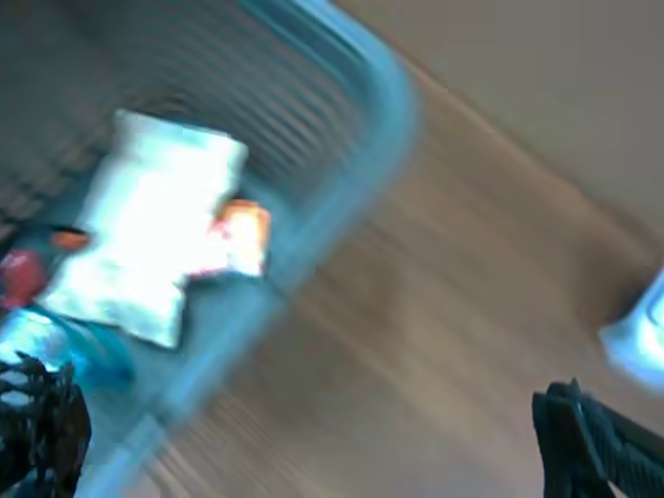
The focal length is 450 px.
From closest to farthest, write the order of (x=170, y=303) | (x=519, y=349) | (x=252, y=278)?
(x=170, y=303), (x=252, y=278), (x=519, y=349)

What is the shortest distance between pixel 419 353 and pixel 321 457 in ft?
0.537

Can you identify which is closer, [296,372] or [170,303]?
[170,303]

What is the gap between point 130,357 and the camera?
44.8 centimetres

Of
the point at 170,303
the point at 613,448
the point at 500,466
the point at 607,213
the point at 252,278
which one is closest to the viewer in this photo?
the point at 613,448

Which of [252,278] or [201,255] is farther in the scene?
[252,278]

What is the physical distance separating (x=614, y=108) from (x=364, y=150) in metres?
0.393

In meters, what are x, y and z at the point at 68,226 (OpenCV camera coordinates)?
(-0.283, -0.024, 0.470)

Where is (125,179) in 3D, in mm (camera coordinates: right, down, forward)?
(-223, -75, 474)

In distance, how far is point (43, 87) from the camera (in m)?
0.371

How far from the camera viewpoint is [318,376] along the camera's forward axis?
1.679ft

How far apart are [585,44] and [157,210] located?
0.490m

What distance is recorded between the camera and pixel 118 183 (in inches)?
18.73

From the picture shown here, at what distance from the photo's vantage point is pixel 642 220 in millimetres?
625

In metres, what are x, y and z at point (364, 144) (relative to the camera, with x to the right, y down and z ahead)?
(0.022, -0.072, 0.310)

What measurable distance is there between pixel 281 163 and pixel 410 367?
0.279m

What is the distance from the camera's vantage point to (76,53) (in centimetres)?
37.6

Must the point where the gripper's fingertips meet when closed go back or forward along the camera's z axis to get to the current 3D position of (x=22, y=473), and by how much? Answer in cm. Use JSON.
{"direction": "back", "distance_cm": 2.1}

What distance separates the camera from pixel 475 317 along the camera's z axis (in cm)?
56.6

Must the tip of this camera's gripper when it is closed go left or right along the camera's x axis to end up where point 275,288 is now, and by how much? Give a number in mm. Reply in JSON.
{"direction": "left", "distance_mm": 28}

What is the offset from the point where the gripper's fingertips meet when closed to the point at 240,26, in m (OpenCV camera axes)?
(-0.067, -0.206, 0.250)

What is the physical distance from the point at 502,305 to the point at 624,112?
263 millimetres

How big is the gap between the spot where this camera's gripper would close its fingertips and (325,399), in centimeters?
43.3

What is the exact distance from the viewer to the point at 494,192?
2.033 feet

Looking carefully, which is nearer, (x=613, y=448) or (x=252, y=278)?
(x=613, y=448)

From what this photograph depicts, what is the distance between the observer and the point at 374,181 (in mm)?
285

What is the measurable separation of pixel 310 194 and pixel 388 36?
32.9 centimetres
